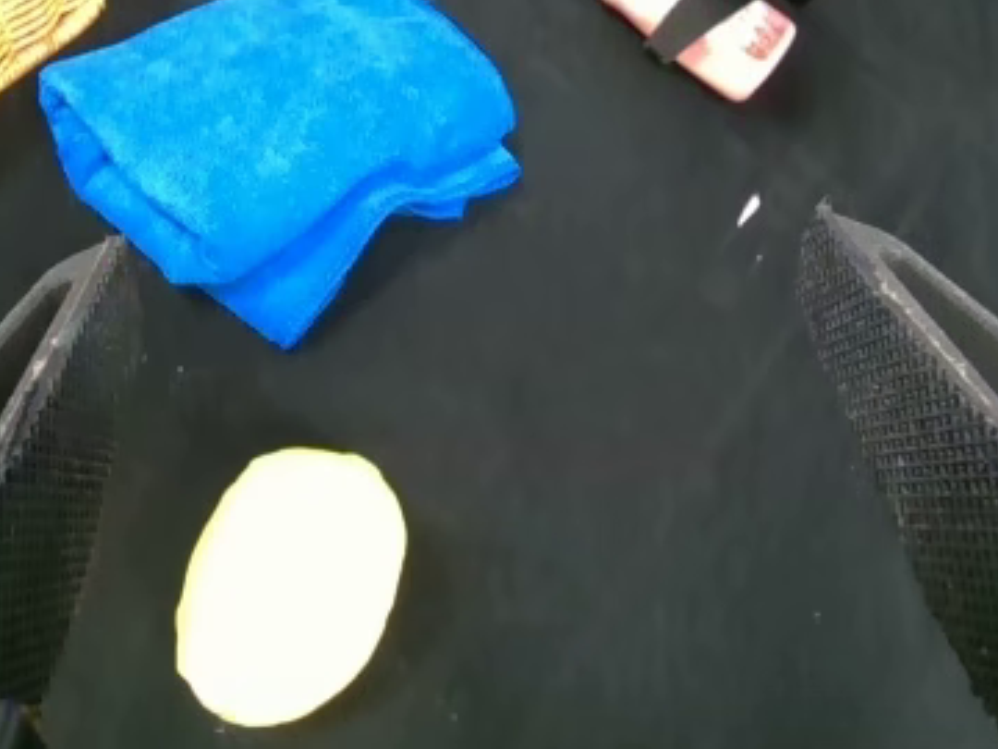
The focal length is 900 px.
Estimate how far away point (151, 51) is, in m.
0.324
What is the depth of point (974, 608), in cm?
8.8
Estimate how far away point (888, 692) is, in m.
0.317
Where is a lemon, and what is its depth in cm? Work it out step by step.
Position in the image: (289, 583)
Opposite edges: (254, 724), (326, 450)
Apparent size = √((326 - 254)² + (724 - 450)²) = 283 px
Real size ≈ 7.7 cm
Distance from the camera = focal length × real size / apparent size = 900 × 7.7 / 283 = 24.5 cm
